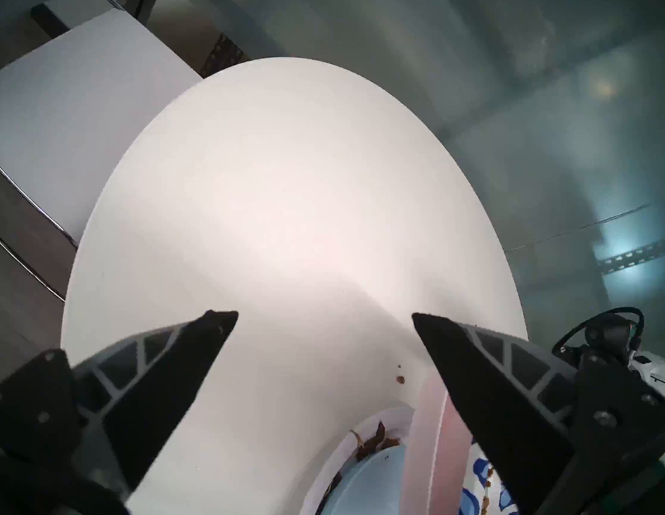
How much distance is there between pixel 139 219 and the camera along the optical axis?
186 millimetres

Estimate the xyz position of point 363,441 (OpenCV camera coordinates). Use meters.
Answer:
(0.027, 0.160, 0.243)

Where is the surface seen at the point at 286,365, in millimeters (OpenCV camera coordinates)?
(-37, 89, 235)

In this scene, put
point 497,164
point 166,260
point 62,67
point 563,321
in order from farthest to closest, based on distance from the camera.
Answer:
point 563,321 > point 497,164 > point 62,67 > point 166,260

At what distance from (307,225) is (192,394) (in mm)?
224

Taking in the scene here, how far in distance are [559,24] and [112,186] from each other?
83.3 centimetres

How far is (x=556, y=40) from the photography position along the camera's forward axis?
1.620ft

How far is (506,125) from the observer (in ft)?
2.283

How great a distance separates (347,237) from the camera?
332mm

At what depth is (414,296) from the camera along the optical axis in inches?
15.49

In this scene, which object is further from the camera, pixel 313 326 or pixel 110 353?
pixel 313 326

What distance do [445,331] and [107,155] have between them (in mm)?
564

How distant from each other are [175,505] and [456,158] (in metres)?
0.930

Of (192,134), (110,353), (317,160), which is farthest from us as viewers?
(317,160)

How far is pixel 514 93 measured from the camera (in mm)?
627

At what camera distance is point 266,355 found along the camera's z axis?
0.740ft

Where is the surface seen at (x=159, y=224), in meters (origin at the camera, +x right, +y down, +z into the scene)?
(-0.124, -0.023, 0.196)

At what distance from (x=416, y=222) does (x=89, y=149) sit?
0.553 metres

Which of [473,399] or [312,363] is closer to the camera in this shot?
[473,399]

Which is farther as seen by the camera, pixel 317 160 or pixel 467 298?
pixel 467 298

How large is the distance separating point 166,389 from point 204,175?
0.651ft

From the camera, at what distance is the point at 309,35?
68.0 cm

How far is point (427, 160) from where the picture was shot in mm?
570
